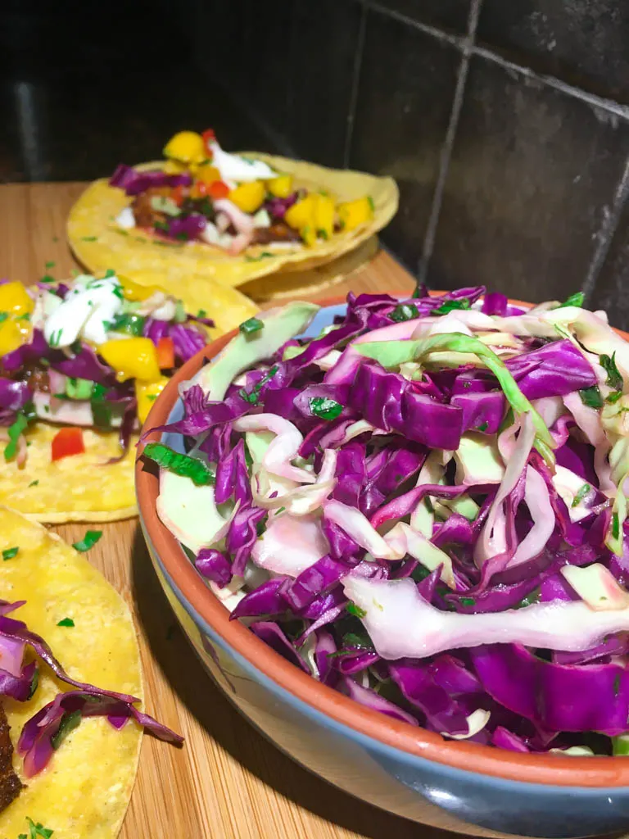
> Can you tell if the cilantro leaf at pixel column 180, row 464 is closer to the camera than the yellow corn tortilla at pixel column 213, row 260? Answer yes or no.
yes
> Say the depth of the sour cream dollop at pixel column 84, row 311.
around 36.8 cm
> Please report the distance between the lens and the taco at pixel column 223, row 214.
around 47.4 cm
